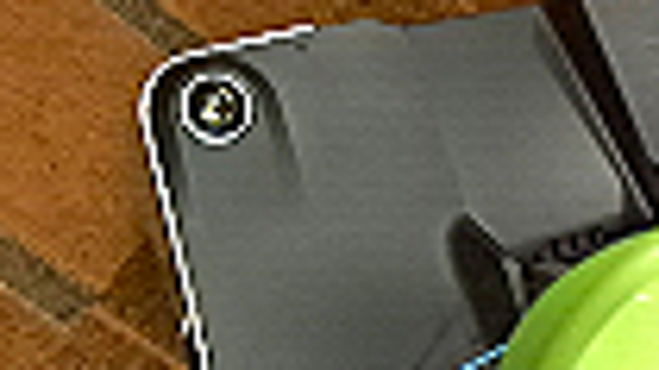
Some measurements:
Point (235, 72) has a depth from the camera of 46 centimetres.
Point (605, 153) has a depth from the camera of 53 centimetres.
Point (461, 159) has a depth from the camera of 49 centimetres.
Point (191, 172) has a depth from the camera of 43 centimetres.
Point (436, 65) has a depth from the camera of 52 centimetres.
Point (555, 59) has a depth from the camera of 55 centimetres.
